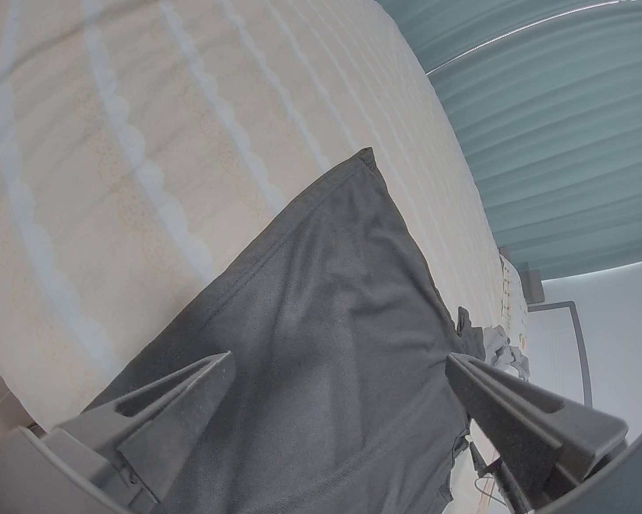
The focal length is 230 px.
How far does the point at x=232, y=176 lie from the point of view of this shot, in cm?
approximately 15.7cm
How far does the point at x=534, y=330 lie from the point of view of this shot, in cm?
approximately 103.9cm
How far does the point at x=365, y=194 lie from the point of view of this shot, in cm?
approximately 24.7cm
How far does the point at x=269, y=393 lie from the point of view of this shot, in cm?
approximately 14.3cm
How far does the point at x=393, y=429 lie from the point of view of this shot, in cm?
approximately 21.9cm
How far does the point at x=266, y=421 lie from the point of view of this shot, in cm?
approximately 13.7cm
